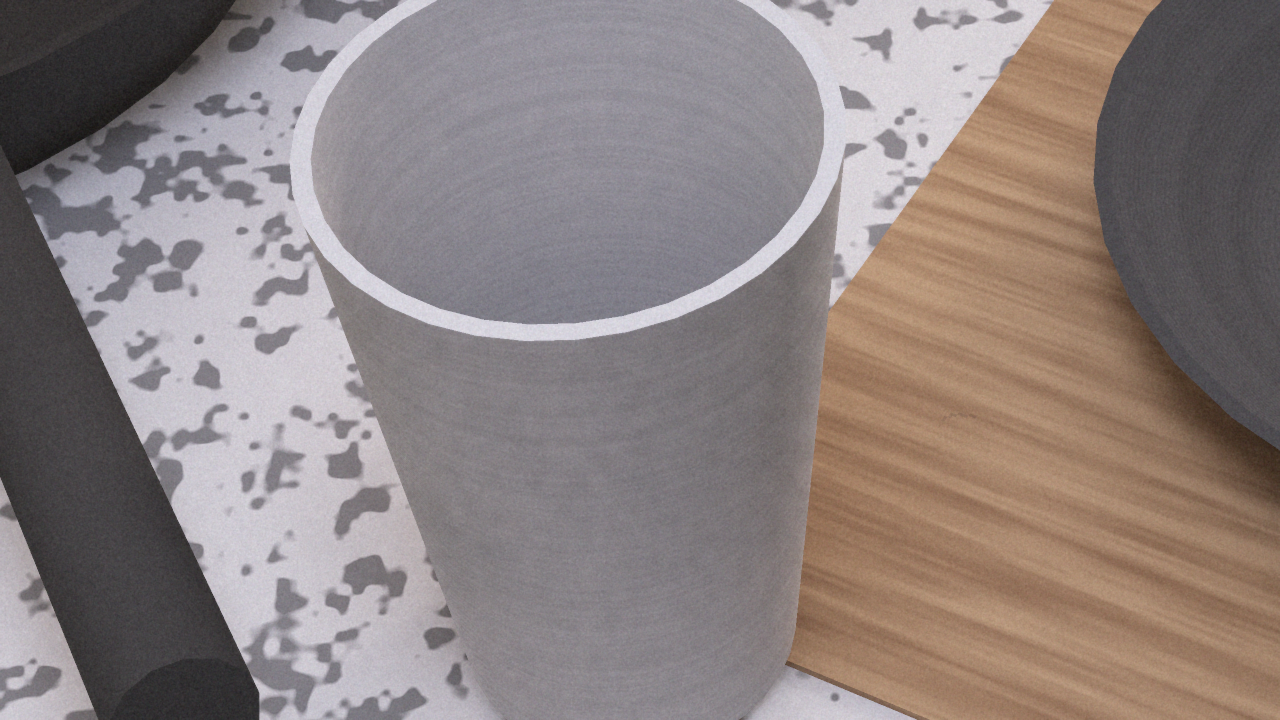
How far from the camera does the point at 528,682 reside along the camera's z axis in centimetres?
51.2

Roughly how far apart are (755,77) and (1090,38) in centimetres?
16.4

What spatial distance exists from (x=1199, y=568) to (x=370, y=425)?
147 millimetres

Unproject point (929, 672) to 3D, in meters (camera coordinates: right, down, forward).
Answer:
(0.047, 0.051, 0.530)

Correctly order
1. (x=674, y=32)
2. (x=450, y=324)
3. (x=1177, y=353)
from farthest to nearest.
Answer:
(x=1177, y=353)
(x=674, y=32)
(x=450, y=324)

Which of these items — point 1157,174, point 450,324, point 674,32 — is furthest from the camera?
point 1157,174

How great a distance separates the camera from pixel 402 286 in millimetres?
500

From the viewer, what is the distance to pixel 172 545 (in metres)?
0.47

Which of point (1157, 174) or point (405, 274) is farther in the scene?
point (1157, 174)

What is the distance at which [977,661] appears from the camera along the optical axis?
531mm

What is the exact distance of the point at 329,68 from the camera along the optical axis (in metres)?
0.47

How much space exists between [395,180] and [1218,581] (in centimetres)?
15.4

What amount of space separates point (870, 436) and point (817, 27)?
0.11 meters

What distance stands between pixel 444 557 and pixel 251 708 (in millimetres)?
49

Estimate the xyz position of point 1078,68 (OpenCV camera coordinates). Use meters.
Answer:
(0.084, -0.056, 0.624)

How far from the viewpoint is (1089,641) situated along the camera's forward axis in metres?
0.53

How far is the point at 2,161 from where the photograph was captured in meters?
0.57

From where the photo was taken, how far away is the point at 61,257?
613mm

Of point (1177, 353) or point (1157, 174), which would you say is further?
point (1157, 174)

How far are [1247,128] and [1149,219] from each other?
3.9 cm

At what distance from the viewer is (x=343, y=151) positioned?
47.6cm

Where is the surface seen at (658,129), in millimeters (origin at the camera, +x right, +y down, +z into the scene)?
(3, -35, 502)

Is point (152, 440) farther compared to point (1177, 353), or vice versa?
point (152, 440)
